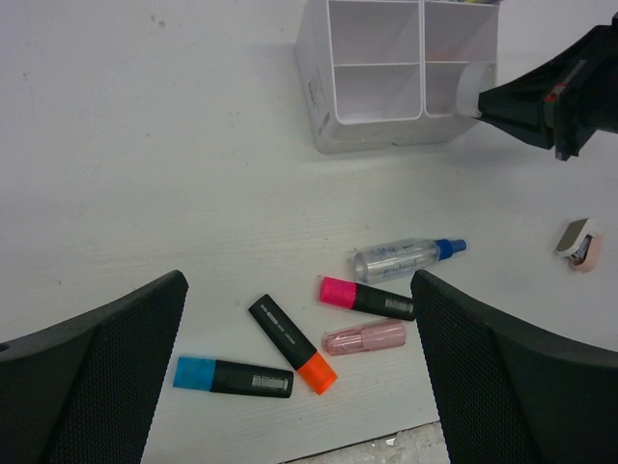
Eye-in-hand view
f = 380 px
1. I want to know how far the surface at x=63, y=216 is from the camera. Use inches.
About 13.3 in.
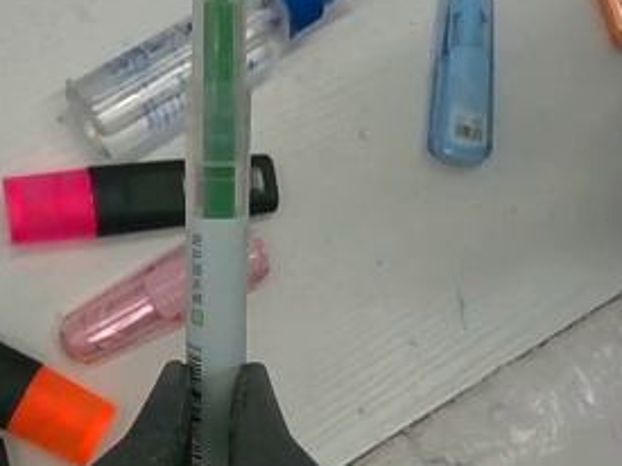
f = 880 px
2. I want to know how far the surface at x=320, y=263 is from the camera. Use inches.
About 14.2 in.
